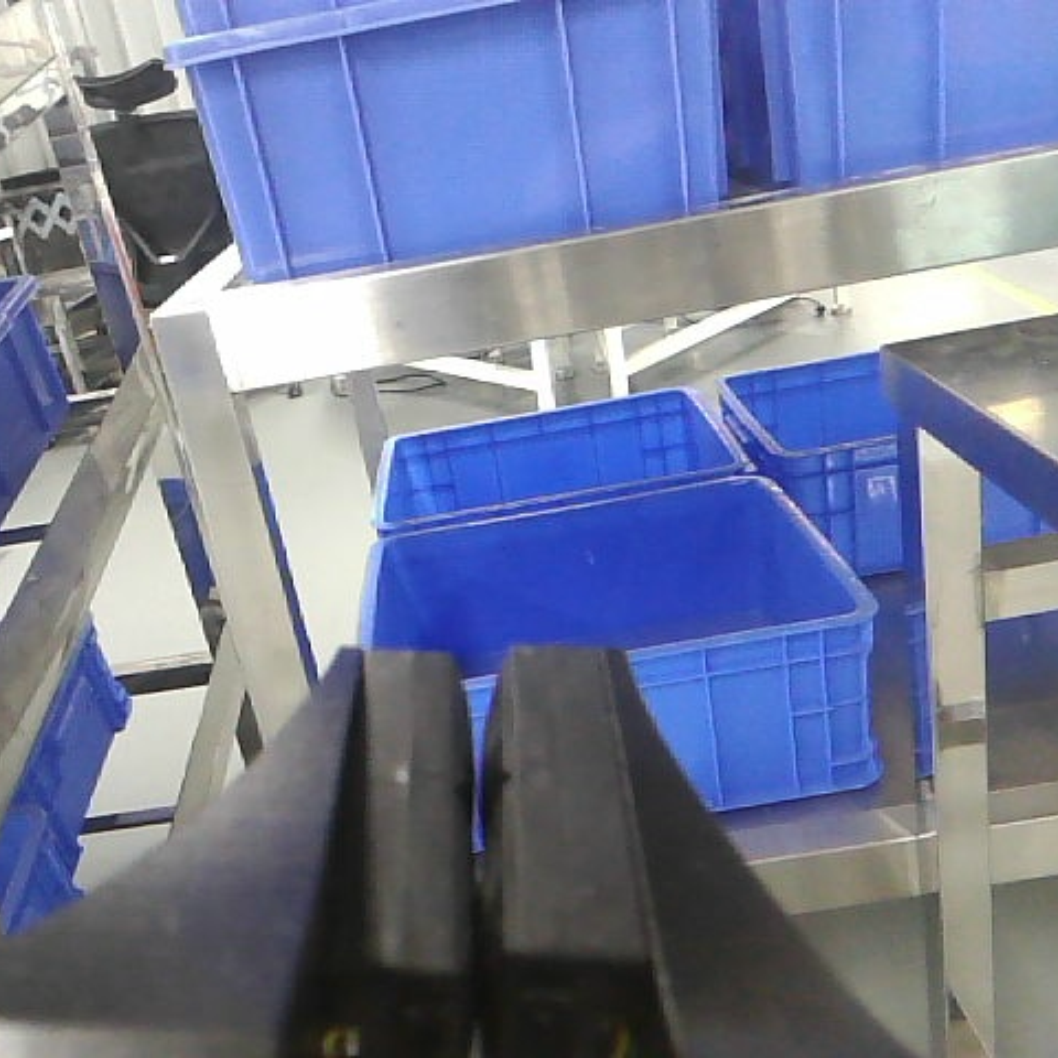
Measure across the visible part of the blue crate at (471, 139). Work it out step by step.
Real size ≈ 32.4 cm
Endpoints: (208, 139), (721, 139)
Size in pixels = 721 - 208 = 513 px
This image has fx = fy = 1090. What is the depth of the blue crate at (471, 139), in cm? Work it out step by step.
Depth = focal length * real size / size in pixels = 1090 * 32.4 / 513 = 68.8 cm
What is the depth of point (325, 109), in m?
0.68
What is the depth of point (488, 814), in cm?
9.0
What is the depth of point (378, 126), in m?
0.69
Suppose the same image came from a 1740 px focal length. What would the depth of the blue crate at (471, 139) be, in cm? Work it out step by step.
Depth = focal length * real size / size in pixels = 1740 * 32.4 / 513 = 109.9 cm
